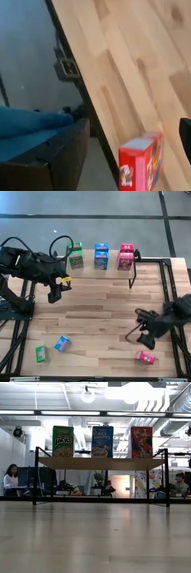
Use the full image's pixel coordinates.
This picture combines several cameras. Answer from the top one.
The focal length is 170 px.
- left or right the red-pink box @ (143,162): right
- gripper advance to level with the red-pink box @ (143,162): 9.5 centimeters
